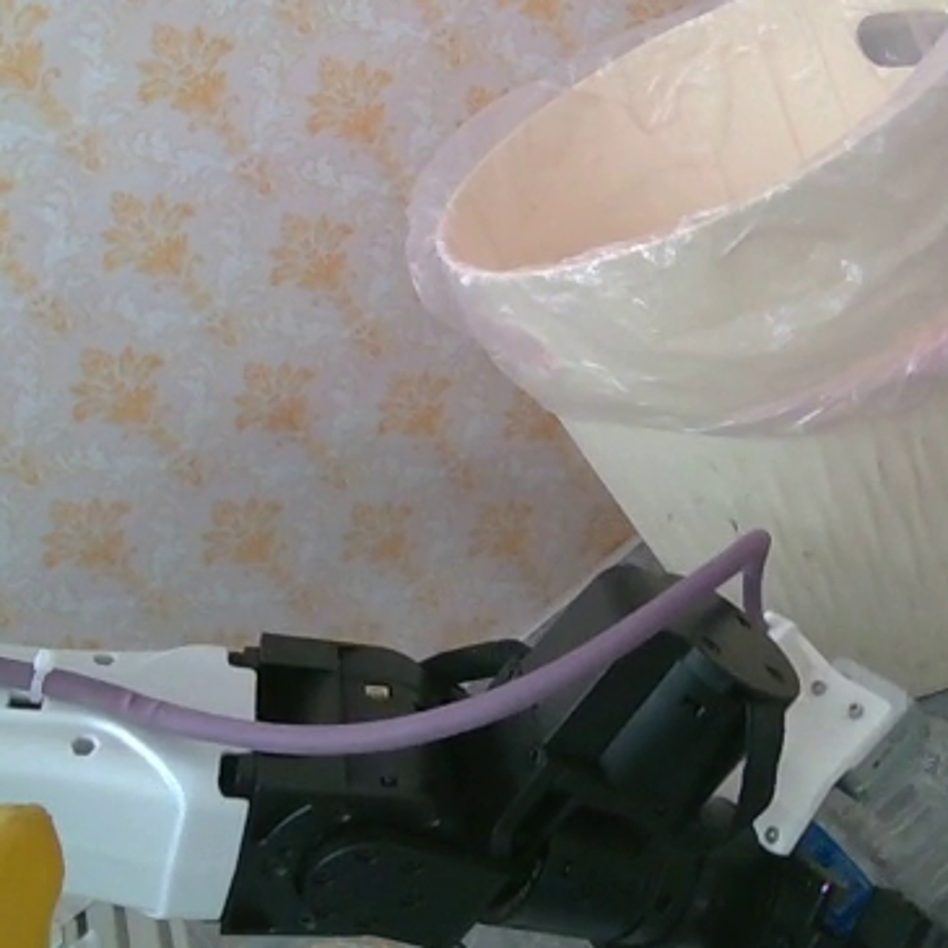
[INFO] the bin @ (822,380) offset from gripper (L/R): 9.4 cm to the right.
[INFO] gripper advance to level with the bin @ (822,380): 29.3 cm.
